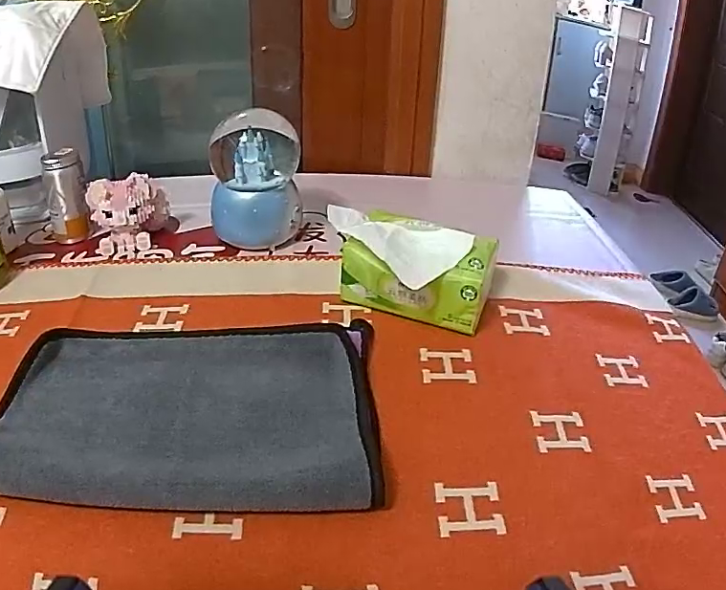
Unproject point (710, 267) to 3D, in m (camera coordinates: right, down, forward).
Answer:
(1.609, -0.208, 2.389)

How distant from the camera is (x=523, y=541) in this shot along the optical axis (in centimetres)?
35.5

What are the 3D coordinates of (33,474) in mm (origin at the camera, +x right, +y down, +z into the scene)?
(-225, 115, 339)

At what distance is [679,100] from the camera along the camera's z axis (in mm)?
2858

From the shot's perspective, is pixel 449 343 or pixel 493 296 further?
pixel 493 296

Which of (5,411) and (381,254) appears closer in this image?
(5,411)

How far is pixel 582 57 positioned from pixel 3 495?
351.4 cm

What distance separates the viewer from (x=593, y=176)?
302.9 cm

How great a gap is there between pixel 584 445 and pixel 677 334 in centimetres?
24.0

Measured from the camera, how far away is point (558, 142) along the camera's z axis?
131.71 inches

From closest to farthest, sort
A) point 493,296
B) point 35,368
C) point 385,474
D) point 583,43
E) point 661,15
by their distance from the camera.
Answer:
point 385,474 < point 35,368 < point 493,296 < point 661,15 < point 583,43

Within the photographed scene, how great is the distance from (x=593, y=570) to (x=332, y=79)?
714 mm

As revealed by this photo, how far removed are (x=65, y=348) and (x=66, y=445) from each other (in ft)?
0.405

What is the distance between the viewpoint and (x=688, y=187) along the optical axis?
2994mm

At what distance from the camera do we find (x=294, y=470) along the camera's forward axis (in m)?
0.368

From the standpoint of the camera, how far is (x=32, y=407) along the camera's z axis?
409 mm

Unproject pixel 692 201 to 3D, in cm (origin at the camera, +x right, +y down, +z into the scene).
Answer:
(187.2, -62.2, 295.9)

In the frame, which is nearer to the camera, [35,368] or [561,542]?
[561,542]

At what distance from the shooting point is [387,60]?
0.797 metres

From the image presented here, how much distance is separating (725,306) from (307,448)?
7.355 ft

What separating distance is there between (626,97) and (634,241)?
0.866 meters

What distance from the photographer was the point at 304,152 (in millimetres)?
879

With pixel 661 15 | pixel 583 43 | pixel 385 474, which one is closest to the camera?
pixel 385 474
